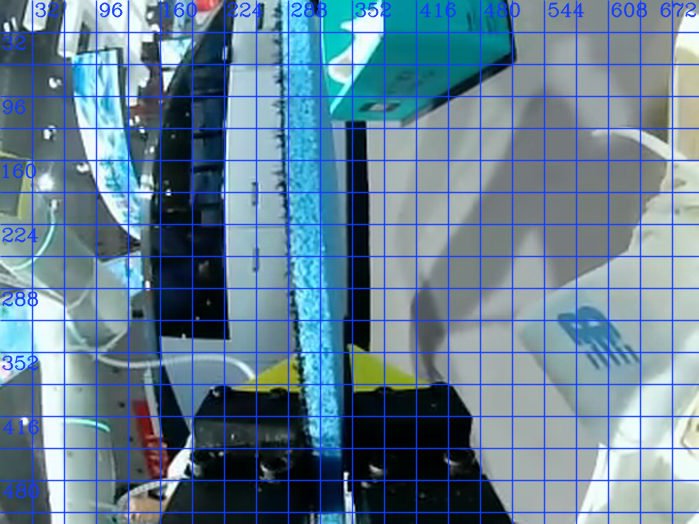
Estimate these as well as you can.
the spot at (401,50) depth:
13.5 inches.
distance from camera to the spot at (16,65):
159.7 inches.
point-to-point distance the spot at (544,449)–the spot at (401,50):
16.2 inches.
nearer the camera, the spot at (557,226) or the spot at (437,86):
The spot at (557,226).
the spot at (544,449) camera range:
13.1 inches.
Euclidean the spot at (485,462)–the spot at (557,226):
12.3 inches.
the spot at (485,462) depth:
17.6 inches.
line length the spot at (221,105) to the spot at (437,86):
93.4 inches.
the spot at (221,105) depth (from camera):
97.0 inches.
